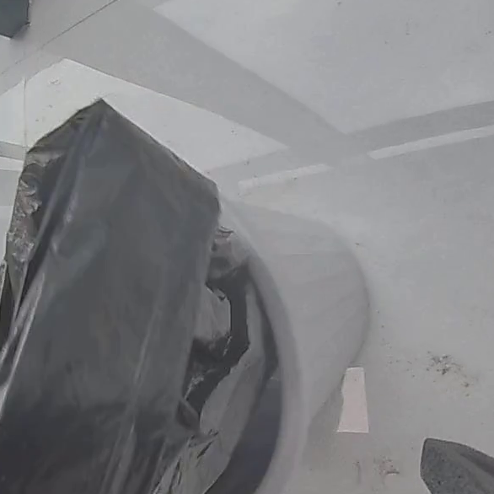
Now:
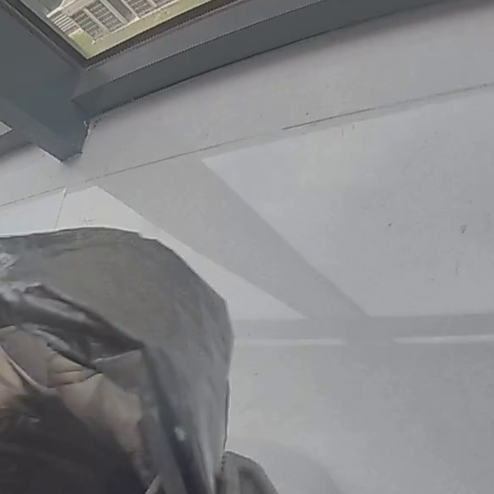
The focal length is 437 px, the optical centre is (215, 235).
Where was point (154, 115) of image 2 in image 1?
out of view
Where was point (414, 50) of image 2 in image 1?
out of view
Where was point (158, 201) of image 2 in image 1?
[116, 45]
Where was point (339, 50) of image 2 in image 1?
out of view
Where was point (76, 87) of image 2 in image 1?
out of view
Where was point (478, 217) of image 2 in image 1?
out of view
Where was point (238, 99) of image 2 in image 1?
out of view
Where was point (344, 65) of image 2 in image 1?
out of view
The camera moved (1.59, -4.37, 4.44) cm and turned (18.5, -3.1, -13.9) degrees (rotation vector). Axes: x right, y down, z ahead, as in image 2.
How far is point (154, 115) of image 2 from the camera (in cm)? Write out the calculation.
In image 1: out of view, so can't triangulate
Depth by eye: about 65.6 cm
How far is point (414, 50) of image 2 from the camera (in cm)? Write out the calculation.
In image 1: out of view, so can't triangulate
Depth by eye: about 44.8 cm
